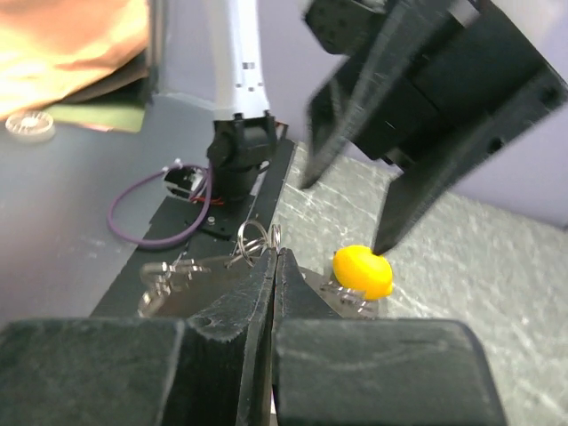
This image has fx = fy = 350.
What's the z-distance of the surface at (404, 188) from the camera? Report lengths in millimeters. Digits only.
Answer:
195
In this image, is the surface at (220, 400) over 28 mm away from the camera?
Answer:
yes
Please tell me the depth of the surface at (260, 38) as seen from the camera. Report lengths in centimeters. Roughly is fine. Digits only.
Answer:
70
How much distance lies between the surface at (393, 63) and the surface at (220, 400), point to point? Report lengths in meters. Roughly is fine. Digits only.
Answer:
0.16
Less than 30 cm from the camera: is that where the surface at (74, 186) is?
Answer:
no
